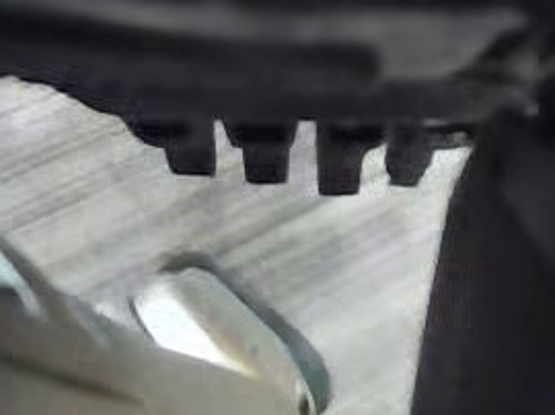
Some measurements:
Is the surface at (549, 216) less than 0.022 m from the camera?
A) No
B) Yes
A
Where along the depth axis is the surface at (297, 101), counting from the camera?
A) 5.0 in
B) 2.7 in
B
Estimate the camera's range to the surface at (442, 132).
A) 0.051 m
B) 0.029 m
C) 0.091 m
C
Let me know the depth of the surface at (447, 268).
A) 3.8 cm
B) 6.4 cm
B
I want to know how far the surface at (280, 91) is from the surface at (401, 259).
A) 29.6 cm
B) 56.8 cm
B
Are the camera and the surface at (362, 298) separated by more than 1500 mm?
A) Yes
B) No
B
